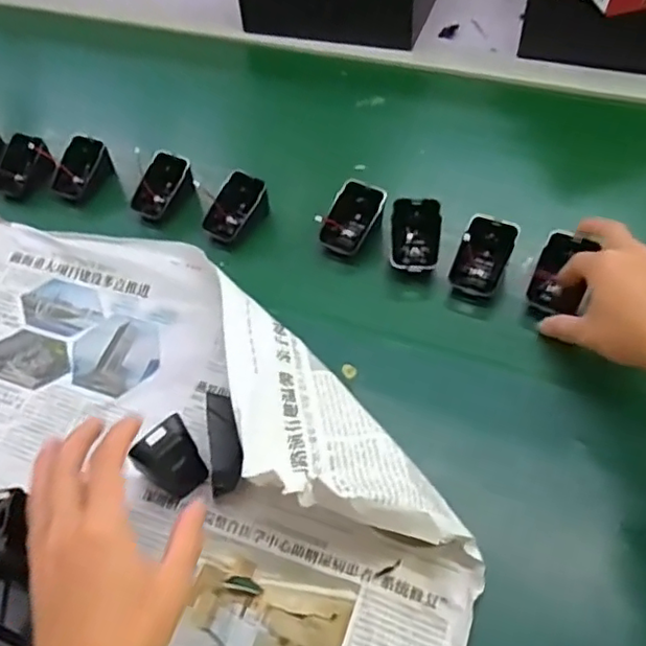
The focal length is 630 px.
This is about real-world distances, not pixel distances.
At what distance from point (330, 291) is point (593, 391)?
0.236 metres

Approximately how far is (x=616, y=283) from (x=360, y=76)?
54.3 cm

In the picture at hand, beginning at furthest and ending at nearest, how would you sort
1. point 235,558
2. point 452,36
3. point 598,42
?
point 452,36 → point 598,42 → point 235,558

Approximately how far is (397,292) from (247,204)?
0.170 metres

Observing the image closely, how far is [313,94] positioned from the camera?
35.14 inches

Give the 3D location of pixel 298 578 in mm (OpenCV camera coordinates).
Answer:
(-16, 170, 419)

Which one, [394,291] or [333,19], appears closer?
[394,291]

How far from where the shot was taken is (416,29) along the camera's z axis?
81.9 cm

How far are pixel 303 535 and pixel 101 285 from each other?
0.949ft

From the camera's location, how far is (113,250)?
1.878ft

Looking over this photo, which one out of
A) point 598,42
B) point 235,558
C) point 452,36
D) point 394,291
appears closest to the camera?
point 235,558

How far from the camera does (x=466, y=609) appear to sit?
39.4cm

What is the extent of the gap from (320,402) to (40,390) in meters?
0.247

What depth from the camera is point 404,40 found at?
2.522 feet

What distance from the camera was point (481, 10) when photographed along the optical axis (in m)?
0.827

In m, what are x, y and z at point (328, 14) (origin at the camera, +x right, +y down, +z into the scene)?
(0.007, -0.370, 0.755)

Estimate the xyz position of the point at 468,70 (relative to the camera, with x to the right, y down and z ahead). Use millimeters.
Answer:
(181, -314, 783)

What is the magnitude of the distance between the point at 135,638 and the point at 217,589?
113mm

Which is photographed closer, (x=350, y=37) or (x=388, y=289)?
(x=388, y=289)

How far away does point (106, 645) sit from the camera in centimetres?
30.6

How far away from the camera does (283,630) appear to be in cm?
39.9

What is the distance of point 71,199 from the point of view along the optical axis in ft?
2.185

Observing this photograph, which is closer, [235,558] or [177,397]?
[235,558]
